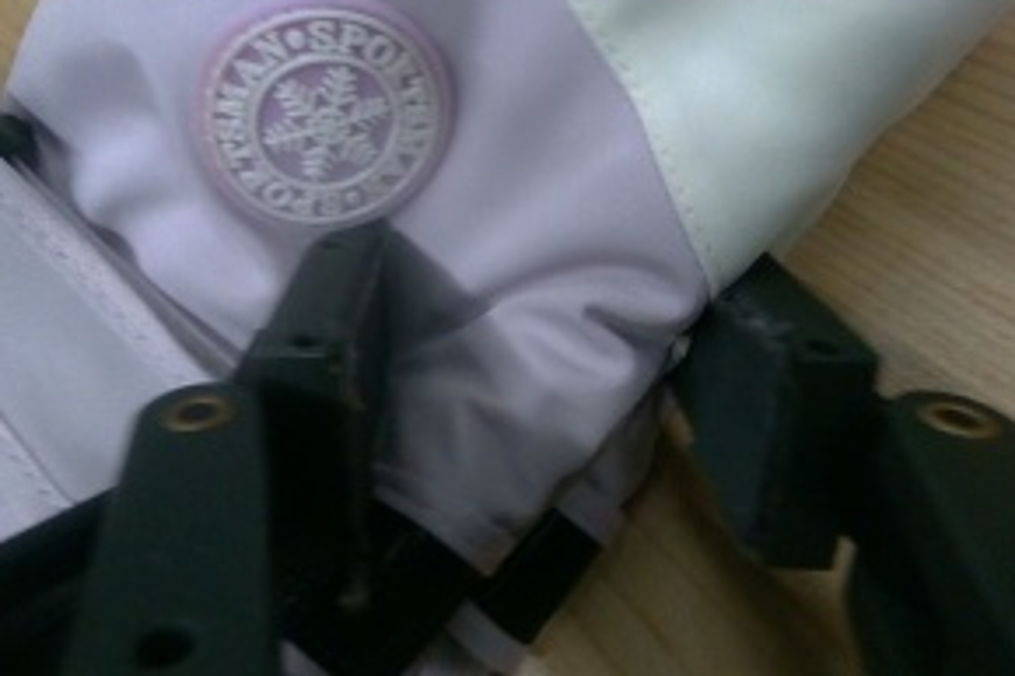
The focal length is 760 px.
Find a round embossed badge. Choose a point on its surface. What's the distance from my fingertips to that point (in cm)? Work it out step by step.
Where the fingertips would meet: at (513, 299), depth ≈ 11.2 cm
Round embossed badge: at (327, 92), depth ≈ 9.2 cm
Forward = object depth − fingertip depth = 9.2 − 11.2 = -2.0 cm
Right of the fingertips ≈ -2.4 cm
Down from the fingertips ≈ -2.6 cm
Distance = √(forward² + right² + down²) = √((-2.0)² + (-2.4)² + (-2.6)²) = 4.1 cm
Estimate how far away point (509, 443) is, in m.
0.086
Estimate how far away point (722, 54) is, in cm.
8.0
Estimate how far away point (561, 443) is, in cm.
8.5
